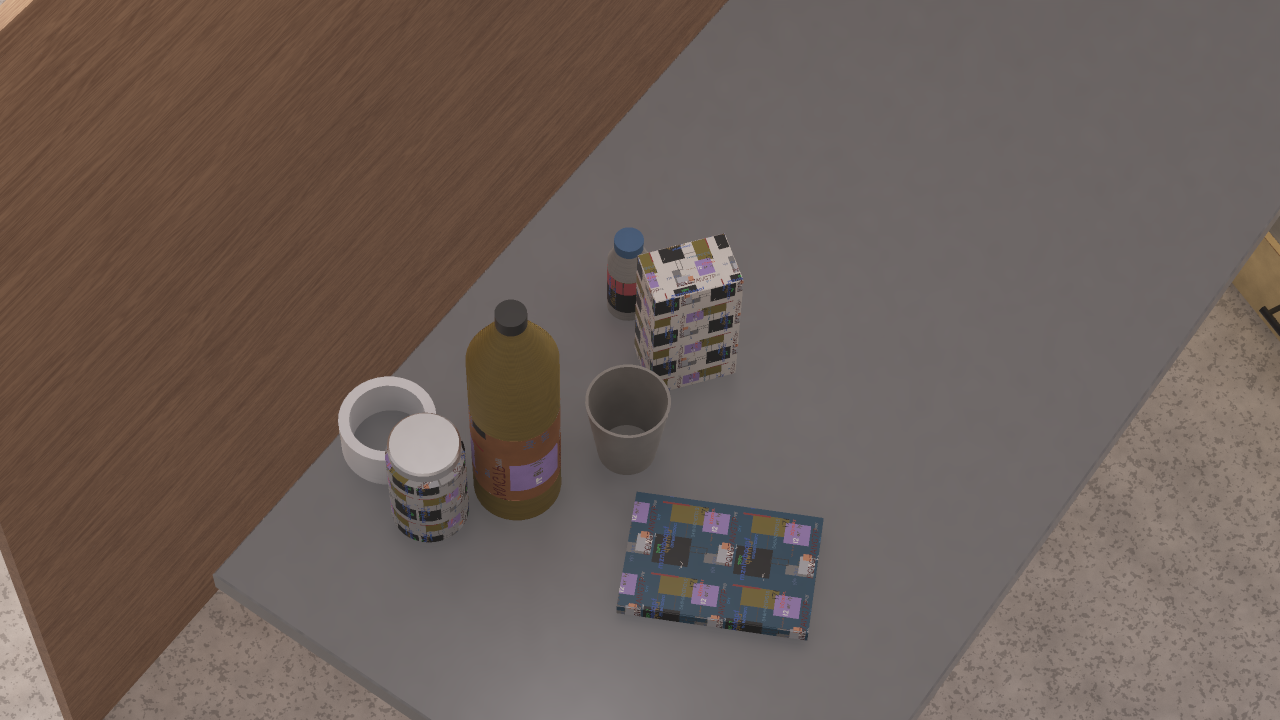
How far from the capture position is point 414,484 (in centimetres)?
266.5

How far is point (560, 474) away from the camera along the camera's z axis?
2.78 meters

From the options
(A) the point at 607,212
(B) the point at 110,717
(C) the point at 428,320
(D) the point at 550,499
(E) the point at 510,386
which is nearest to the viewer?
(E) the point at 510,386

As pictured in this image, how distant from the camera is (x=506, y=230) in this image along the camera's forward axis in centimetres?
383.6

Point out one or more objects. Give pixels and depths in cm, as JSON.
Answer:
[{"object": "bottle", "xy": [514, 414], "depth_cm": 260.5}]

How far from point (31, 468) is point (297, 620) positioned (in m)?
0.47

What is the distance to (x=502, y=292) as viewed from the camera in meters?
2.92

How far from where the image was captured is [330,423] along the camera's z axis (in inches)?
144.19

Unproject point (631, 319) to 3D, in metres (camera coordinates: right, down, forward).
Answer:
(-0.009, -0.042, 2.905)

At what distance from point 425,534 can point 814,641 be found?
39.4 cm

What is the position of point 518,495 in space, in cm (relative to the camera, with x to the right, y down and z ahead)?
(-11.9, 13.3, 273.6)

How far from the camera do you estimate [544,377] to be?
2.58 m

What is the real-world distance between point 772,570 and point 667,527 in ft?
0.37

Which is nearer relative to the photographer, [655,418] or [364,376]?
[655,418]

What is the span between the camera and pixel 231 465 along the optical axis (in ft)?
11.37

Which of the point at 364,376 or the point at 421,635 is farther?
the point at 364,376

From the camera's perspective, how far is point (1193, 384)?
3.83 m

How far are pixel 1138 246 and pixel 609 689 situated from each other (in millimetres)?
763
